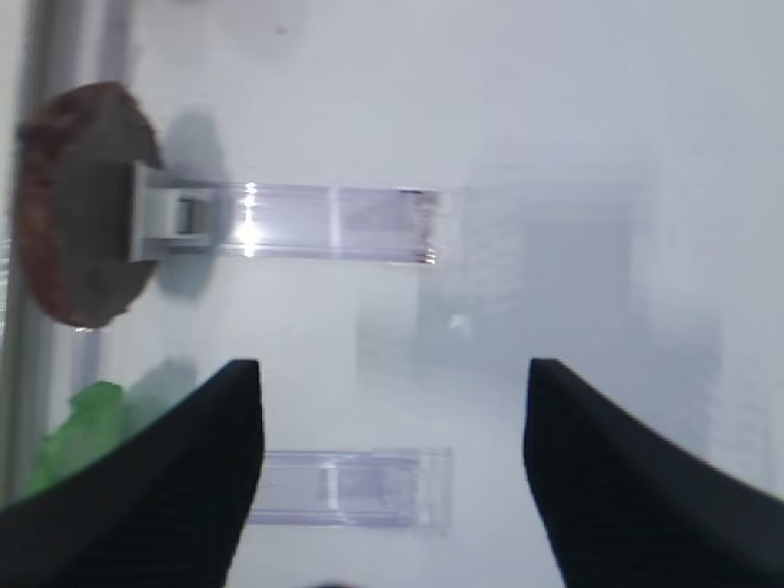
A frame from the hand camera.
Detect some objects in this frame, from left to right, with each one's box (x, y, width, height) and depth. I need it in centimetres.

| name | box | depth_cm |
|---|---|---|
| dark red round object | [15, 82, 147, 246] | 19.5 |
| green object | [24, 381, 103, 115] | 22.5 |
| white plastic clip | [130, 163, 81, 98] | 23.6 |
| clear plastic strip | [146, 178, 297, 85] | 27.8 |
| clear plastic strip | [249, 450, 203, 85] | 28.2 |

